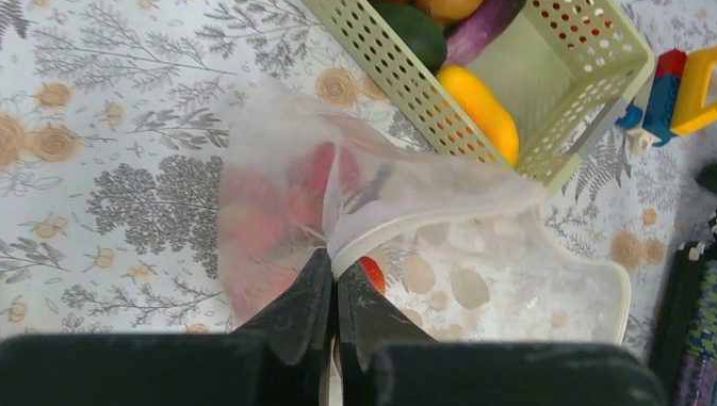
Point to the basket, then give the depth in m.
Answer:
(387,53), 0.388 m

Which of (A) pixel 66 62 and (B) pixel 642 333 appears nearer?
(A) pixel 66 62

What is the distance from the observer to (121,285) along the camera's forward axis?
0.351m

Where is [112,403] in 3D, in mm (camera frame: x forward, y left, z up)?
(30, 17, -14)

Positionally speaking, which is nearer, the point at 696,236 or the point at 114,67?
the point at 114,67

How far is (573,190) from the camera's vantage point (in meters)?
0.504

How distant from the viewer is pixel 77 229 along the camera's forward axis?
0.345 metres

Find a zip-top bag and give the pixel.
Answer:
(443, 262)

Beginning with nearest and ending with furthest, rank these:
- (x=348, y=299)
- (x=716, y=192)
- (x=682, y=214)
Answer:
(x=348, y=299) → (x=716, y=192) → (x=682, y=214)

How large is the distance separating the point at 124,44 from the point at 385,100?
234mm

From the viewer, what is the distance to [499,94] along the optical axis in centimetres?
48.1

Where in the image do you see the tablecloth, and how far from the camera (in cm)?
[101,81], 36.2 cm

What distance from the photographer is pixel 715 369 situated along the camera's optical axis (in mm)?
480

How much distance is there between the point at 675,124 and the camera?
0.489 m

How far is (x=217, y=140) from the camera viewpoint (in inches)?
15.25

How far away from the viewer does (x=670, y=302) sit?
0.516m

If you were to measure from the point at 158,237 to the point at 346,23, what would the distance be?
0.787 feet

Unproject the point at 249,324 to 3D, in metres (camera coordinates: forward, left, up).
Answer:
(0.084, 0.020, -0.023)

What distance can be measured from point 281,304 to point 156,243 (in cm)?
30.5
